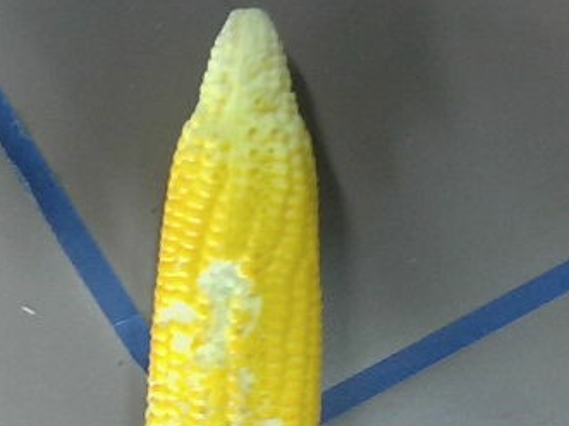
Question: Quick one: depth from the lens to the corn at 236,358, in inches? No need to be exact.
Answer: Approximately 8 in.

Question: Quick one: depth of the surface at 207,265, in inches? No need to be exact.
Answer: Approximately 8 in.

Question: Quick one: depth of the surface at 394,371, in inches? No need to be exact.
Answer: Approximately 11 in.

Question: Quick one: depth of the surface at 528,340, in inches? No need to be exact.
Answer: Approximately 11 in.

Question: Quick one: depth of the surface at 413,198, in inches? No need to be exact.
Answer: Approximately 10 in.

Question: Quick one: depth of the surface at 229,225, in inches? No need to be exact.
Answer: Approximately 8 in.

